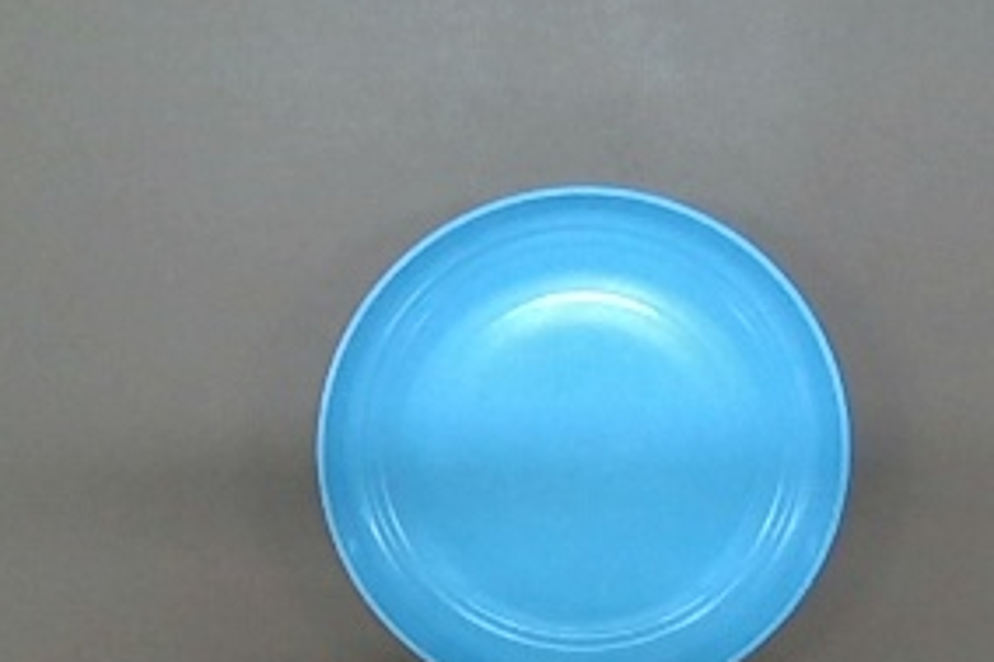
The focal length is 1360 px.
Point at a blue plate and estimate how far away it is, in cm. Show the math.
Position in the image: (586, 446)
Edge pixels: (399, 262), (772, 636)
Size in the image = sqrt((772 - 399)^2 + (636 - 262)^2) = 528 px
Physical size: about 19.8 cm
Depth = focal length * physical size / size in the image = 1360 * 19.8 / 528 = 51.0 cm
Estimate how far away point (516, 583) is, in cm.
53.0
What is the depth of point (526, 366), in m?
0.515
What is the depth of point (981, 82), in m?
0.501
